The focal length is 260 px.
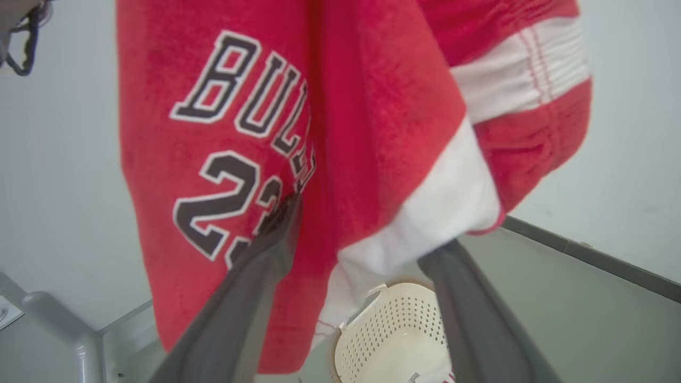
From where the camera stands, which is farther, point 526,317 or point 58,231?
point 526,317

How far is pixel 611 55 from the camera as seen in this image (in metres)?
0.449

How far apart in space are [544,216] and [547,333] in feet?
0.901

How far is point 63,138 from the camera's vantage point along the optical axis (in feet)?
1.429

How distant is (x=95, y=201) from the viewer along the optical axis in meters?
0.498

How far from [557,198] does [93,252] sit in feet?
3.367

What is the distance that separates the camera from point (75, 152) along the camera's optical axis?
455 millimetres

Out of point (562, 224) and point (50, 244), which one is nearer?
point (50, 244)

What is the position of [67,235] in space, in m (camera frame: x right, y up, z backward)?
(-0.521, -0.089, -0.492)

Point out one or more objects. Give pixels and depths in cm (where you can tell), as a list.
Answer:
- clothing (372,106)
- basket (393,330): 54.9 cm

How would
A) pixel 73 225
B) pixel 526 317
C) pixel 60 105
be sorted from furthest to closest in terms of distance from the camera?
pixel 526 317 > pixel 73 225 > pixel 60 105

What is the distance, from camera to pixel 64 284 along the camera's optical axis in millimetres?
515

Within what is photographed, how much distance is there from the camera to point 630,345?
19.10 inches

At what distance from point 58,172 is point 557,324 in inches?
39.13

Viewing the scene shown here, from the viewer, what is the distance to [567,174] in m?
0.580

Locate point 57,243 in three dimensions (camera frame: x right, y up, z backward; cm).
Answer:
(-53.4, -10.3, -48.2)

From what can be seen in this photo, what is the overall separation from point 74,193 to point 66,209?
3.5cm

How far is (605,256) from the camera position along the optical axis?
0.580m
